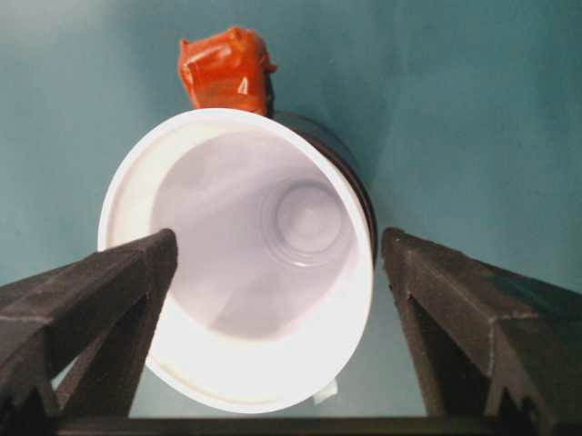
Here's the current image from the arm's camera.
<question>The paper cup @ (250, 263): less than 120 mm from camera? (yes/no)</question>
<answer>No</answer>
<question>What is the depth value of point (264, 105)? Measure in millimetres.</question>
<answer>The camera is 158 mm from point (264, 105).</answer>
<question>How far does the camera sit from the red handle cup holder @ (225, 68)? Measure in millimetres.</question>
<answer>154 mm from the camera.</answer>
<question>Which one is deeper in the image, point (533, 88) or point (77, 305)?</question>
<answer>Point (533, 88) is further.</answer>
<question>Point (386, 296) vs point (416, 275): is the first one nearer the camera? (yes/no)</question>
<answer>No</answer>
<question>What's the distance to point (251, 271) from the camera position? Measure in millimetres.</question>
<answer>I'd say 208 mm.</answer>
